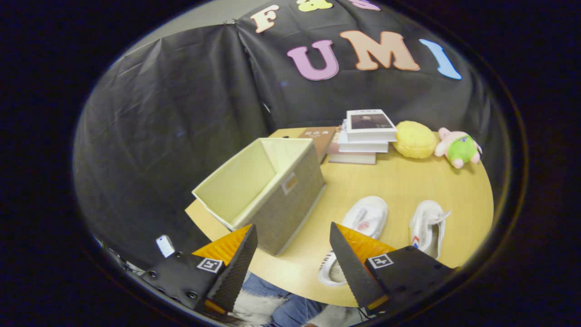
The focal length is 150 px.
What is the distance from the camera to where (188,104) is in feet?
2.006

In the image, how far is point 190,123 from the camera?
653mm

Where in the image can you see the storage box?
(263, 190)

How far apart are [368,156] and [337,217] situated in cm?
24.2

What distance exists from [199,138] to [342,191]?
80.1 centimetres

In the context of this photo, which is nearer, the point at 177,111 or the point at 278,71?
the point at 177,111

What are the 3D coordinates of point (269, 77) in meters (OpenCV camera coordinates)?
(-0.176, -0.755, 0.863)

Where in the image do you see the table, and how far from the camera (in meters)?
(399, 186), 0.328 meters

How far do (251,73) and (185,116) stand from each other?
0.612m

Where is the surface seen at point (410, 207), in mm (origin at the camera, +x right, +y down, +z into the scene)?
(277, 105, 263)

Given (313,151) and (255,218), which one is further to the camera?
(313,151)

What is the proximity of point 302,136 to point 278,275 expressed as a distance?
2.066ft

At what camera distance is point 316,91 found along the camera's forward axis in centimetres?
81.1

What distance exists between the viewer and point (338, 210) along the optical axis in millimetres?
334

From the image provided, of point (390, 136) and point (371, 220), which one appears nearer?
point (371, 220)

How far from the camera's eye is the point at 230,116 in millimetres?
854

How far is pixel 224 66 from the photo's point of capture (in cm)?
70.1

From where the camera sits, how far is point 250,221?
0.192 meters

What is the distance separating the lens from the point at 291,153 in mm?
381
